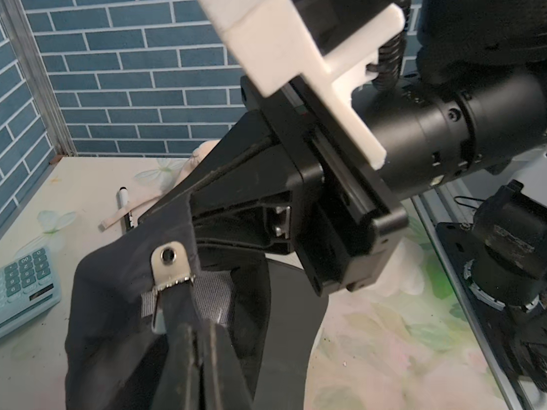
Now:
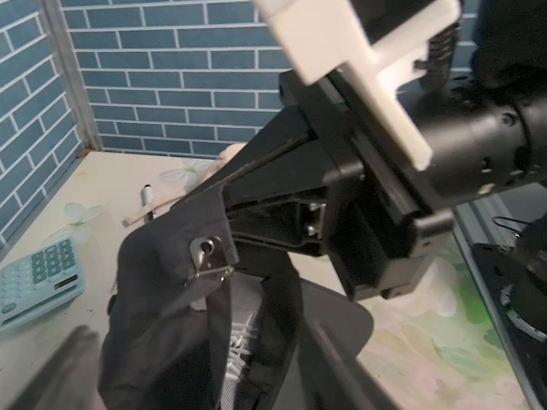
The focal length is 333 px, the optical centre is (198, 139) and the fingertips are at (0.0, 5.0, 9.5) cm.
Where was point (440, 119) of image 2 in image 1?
[393, 117]
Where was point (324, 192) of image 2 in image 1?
[288, 195]
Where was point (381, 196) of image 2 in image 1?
[341, 196]
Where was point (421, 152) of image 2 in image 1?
[376, 152]
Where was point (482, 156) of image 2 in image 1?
[432, 151]
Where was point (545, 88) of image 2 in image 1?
[484, 81]
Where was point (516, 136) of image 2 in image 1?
[460, 130]
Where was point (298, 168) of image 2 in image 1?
[261, 174]
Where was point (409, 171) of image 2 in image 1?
[366, 171]
